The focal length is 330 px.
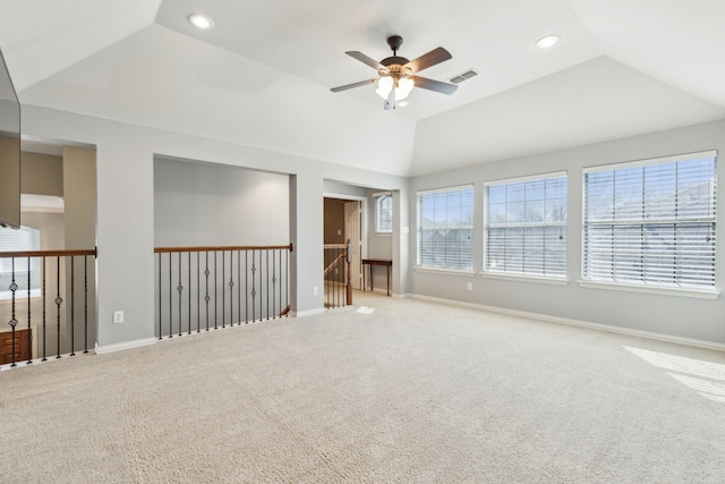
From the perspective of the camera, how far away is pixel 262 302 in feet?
20.9

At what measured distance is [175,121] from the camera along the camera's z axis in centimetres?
370

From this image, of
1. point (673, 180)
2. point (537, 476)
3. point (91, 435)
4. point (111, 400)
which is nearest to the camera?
point (537, 476)

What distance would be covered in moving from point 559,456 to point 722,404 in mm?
1633

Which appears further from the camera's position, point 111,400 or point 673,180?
point 673,180

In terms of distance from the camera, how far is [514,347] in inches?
142

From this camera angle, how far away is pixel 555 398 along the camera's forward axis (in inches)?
97.2

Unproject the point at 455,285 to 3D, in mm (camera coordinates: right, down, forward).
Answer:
(1676, 772, 5953)

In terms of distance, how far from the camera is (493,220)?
5508 millimetres

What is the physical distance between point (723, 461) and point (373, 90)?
4.30 meters

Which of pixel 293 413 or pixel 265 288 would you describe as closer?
pixel 293 413

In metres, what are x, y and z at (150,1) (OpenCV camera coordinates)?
(-1.61, -1.82, 2.51)

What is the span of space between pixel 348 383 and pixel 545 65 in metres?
3.74

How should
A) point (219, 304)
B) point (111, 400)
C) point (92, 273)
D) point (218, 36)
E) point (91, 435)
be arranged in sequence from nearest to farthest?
point (91, 435) → point (111, 400) → point (218, 36) → point (92, 273) → point (219, 304)

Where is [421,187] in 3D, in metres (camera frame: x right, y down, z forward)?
(1.17, -1.07, 6.52)

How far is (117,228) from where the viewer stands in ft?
11.3

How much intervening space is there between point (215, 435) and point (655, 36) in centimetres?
414

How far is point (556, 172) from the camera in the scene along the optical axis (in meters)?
4.73

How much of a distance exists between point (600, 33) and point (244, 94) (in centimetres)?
349

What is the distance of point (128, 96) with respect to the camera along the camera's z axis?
10.8ft

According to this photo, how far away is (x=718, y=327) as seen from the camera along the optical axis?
3586mm

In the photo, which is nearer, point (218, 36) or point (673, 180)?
point (218, 36)

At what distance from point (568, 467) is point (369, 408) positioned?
1.17m
